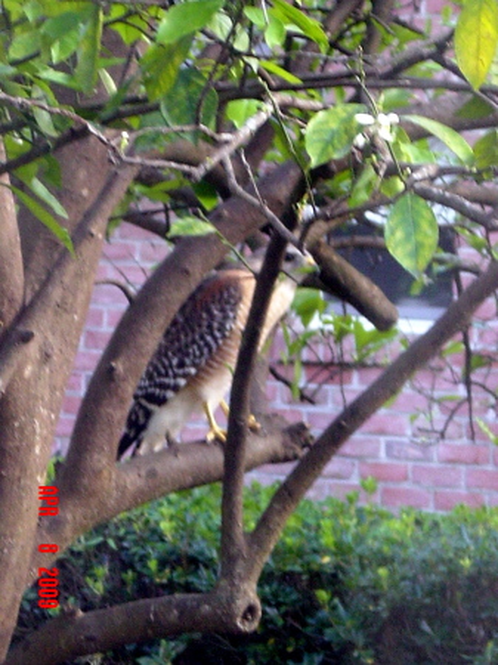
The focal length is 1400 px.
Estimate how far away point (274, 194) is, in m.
2.30
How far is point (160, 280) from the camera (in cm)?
230.7
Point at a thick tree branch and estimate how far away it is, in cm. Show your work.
Location: (149, 328)
Endpoints: (61, 512), (288, 163)
Size in pixels = sqrt((288 - 61)^2 + (512 - 163)^2) = 416 px
Physical size ≈ 67.0 cm
Depth = focal length * physical size / size in pixels = 1400 * 67.0 / 416 = 225.5 cm
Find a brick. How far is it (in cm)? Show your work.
Location: (337, 491)
Endpoints: (311, 488), (374, 495)
Size in pixels = sqrt((374 - 311)^2 + (495 - 488)^2) = 63 px
Physical size ≈ 17.2 cm
Depth = focal length * physical size / size in pixels = 1400 * 17.2 / 63 = 382.2 cm
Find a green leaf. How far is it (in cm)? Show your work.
Location: (89, 52)
Endpoints: (84, 92), (96, 5)
Size in pixels = sqrt((96 - 84)^2 + (92 - 5)^2) = 88 px
Physical size ≈ 11.2 cm
Depth = focal length * physical size / size in pixels = 1400 * 11.2 / 88 = 178.2 cm
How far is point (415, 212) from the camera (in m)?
1.63
